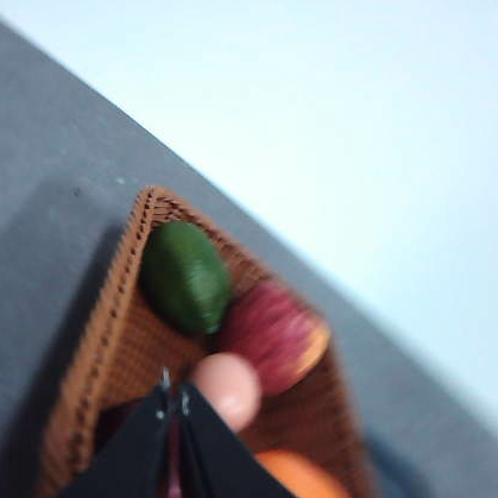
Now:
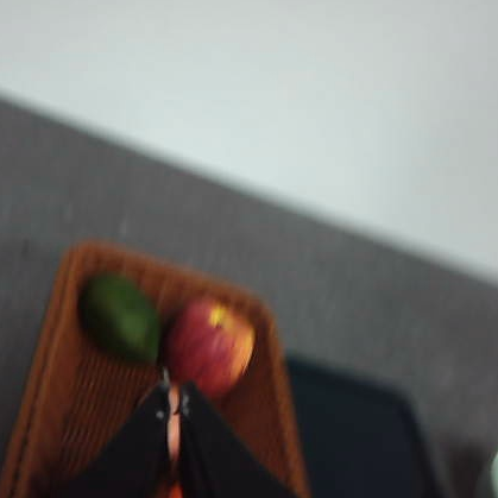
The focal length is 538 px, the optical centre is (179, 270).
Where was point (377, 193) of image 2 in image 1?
[401, 274]
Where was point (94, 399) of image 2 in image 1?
[142, 352]
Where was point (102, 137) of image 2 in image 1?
[151, 141]
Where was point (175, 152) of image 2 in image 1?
[217, 178]
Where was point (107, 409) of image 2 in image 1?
[155, 367]
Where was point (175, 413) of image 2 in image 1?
on the gripper
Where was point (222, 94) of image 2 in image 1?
[283, 130]
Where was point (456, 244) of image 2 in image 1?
[462, 349]
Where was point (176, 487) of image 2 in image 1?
on the gripper
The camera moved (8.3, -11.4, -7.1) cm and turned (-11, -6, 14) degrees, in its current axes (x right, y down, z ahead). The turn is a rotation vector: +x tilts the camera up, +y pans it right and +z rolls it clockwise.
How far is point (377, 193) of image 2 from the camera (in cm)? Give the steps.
Match in image 1: (401, 274)
Lens distortion: small
Corrected for the turn = (401, 274) rotated by (11, 6, -14) degrees = (458, 102)
Disparity in y = 102 - 193 = -91 px
Pixels from centre = 102 - 270 = -168 px
Depth = (focal length × move down - pixels from centre × move ahead) / disparity = (538 × (-11.4) - (-168) × (-7.1)) / (-91) = (-6133.2 - 1192.8) / (-91) = -7326 / (-91) = 80.5 cm
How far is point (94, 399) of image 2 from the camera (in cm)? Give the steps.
Match in image 1: (142, 352)
Lens distortion: small
Corrected for the turn = (142, 352) rotated by (11, 6, -14) degrees = (206, 249)
Disparity in y = 249 - 399 = -150 px
Pixels from centre = 249 - 270 = -21 px
Depth = (focal length × move down - pixels from centre × move ahead) / disparity = (538 × (-11.4) - (-21) × (-7.1)) / (-150) = (-6133.2 - 149.1) / (-150) = -6282.3 / (-150) = 41.9 cm
